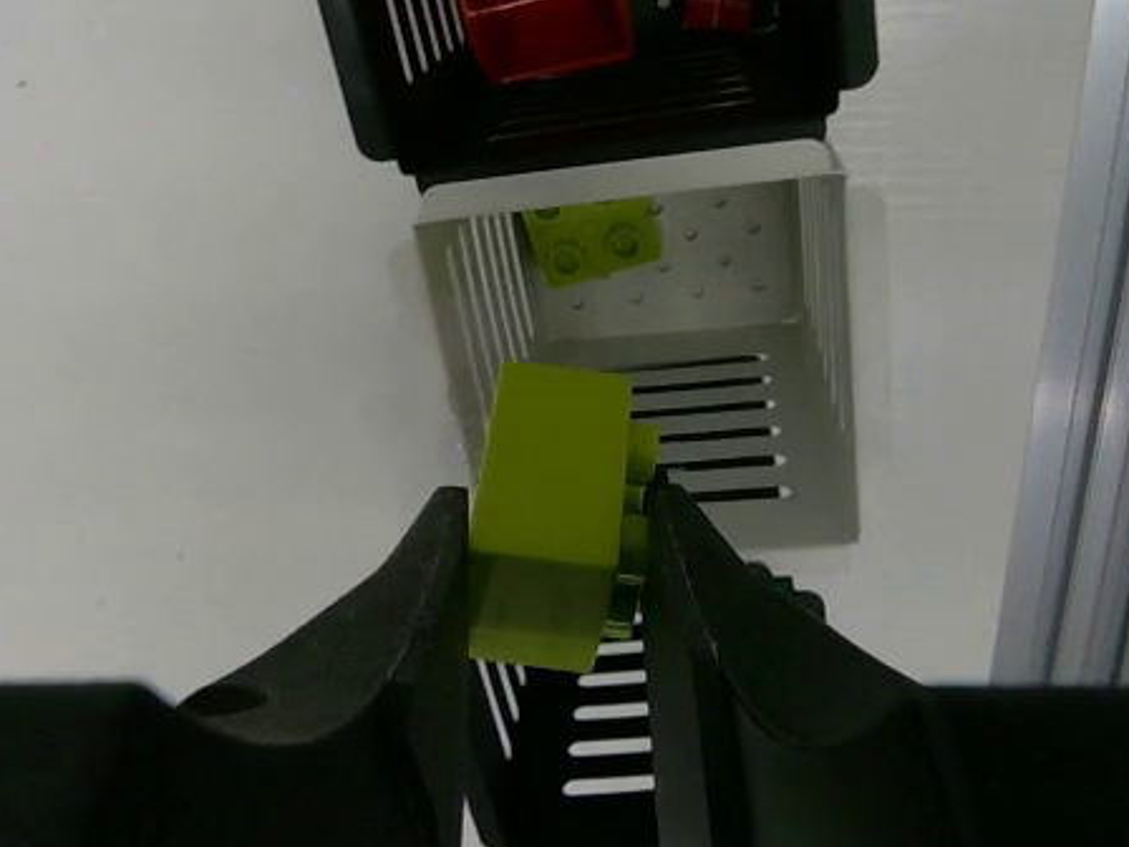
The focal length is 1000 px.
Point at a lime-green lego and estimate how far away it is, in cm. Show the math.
Position in the image: (555, 520)
Endpoints: (543, 665), (580, 372)
Span in pixels = sqrt((580 - 543)^2 + (665 - 372)^2) = 295 px
Physical span: about 4.1 cm
Depth = focal length * physical span / span in pixels = 1000 * 4.1 / 295 = 13.9 cm
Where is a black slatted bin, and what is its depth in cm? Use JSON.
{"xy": [427, 114], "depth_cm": 17.9}
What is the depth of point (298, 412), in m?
0.32
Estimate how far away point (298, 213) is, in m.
0.29
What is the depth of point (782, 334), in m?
0.28
